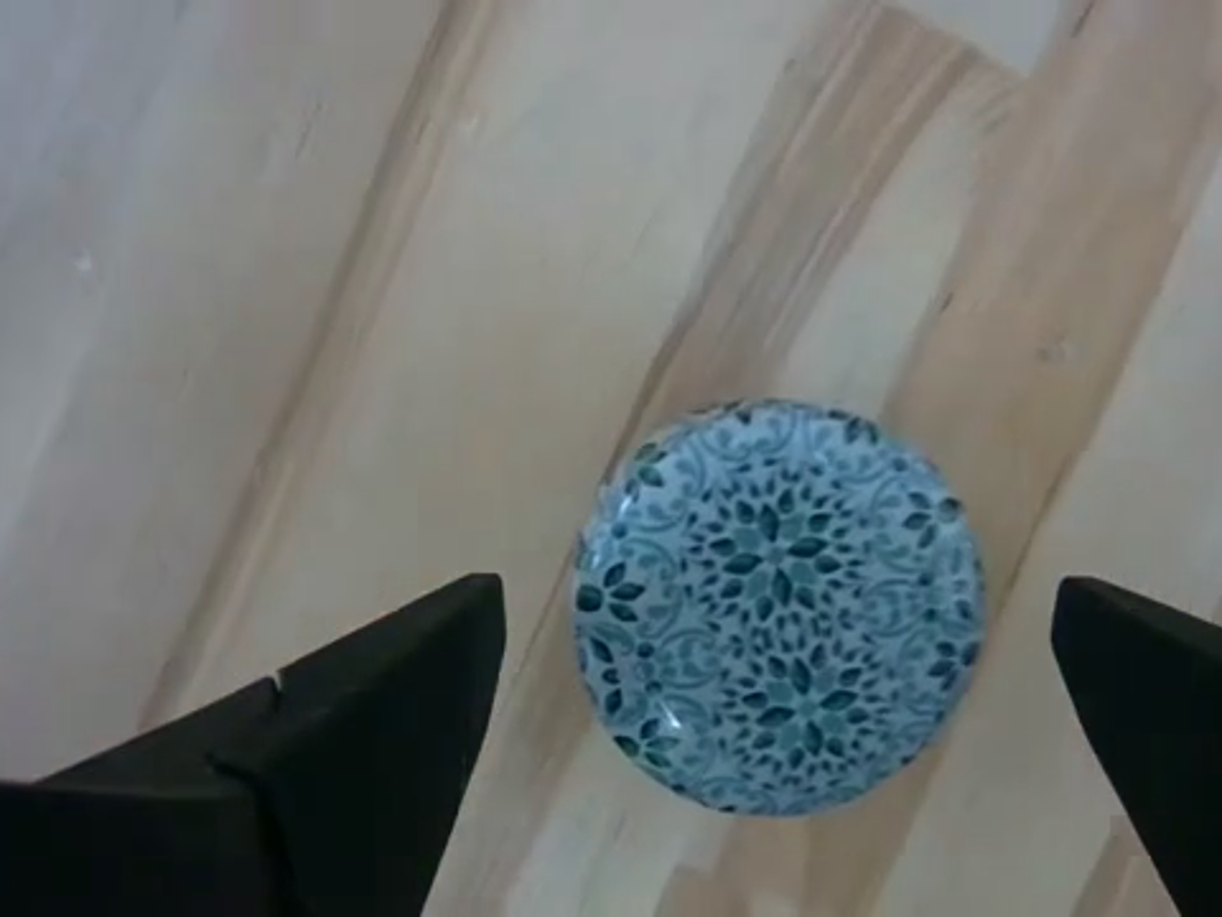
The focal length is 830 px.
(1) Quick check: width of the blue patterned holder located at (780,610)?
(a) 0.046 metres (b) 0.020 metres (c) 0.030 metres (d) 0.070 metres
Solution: d
